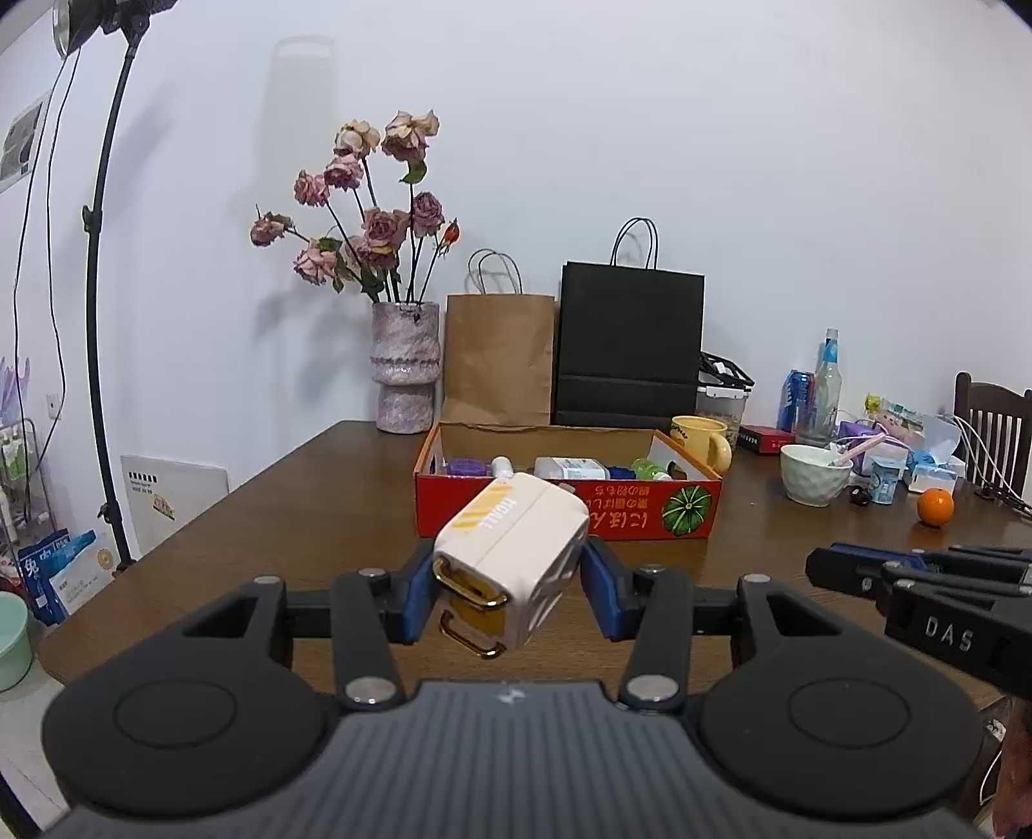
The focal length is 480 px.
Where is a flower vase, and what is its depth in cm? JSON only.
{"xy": [406, 330], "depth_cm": 80.3}
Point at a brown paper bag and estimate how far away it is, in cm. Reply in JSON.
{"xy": [500, 339], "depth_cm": 85.9}
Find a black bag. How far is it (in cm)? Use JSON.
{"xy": [629, 324], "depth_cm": 79.4}
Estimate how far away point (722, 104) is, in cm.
76.8
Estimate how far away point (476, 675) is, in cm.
28.9
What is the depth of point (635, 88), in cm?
77.6
